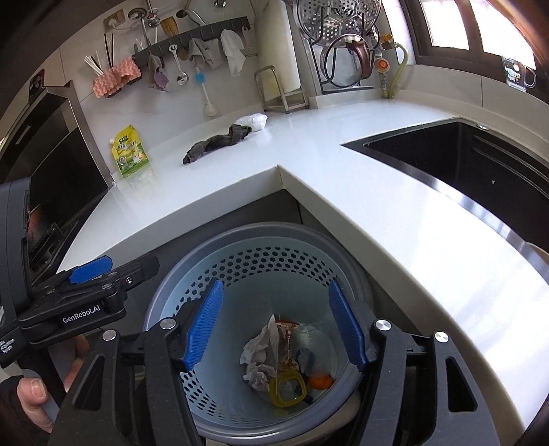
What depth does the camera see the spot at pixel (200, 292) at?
30.4 centimeters
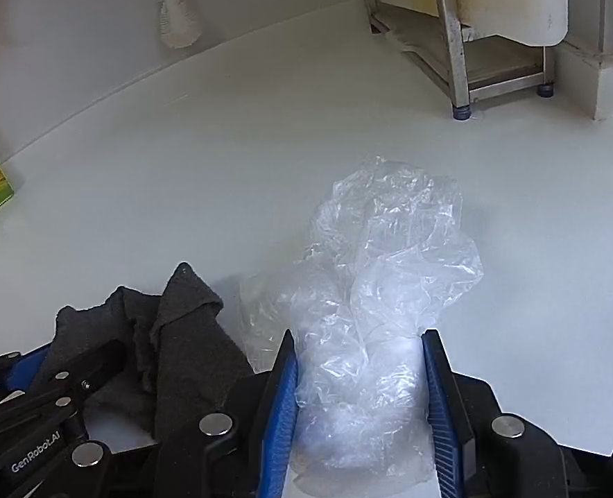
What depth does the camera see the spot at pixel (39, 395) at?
14.0 centimeters
